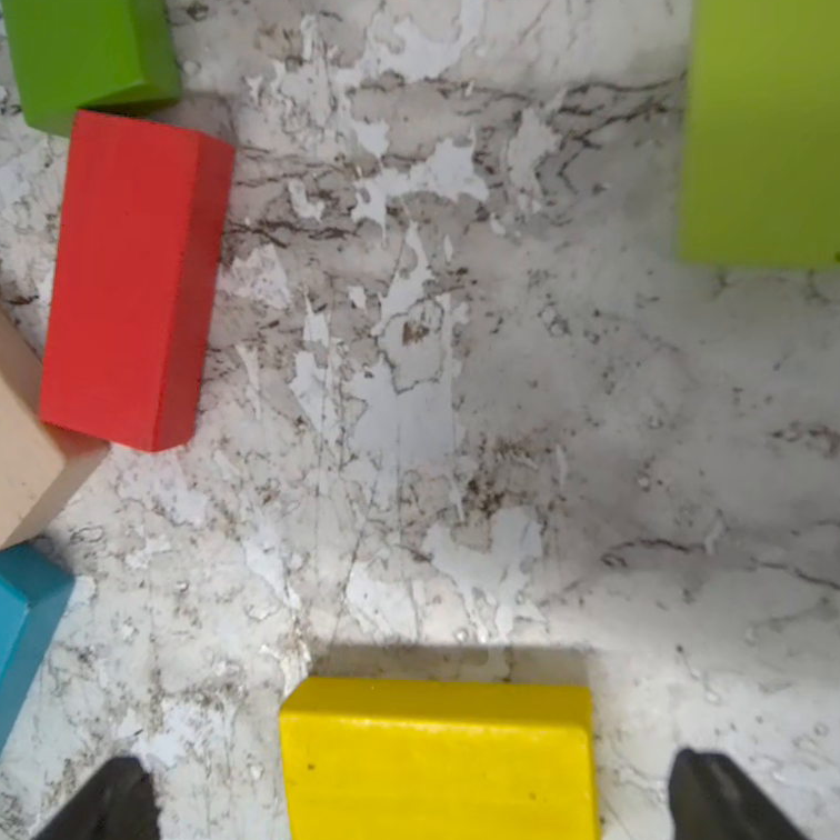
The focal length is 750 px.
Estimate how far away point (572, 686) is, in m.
0.147
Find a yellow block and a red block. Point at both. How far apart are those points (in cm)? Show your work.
Yellow block: pixel (438, 776), depth ≈ 14.1 cm
Red block: pixel (141, 225), depth ≈ 14.7 cm
Gap in the image plane ≈ 11.4 cm
Depth gap = 14.7 − 14.1 = 0.6 cm
Total distance = √(gap in the image plane² + depth gap²) = √(11.4² + 0.6²) = 11.4 cm
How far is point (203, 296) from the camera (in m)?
0.156
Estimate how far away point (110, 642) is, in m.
0.177
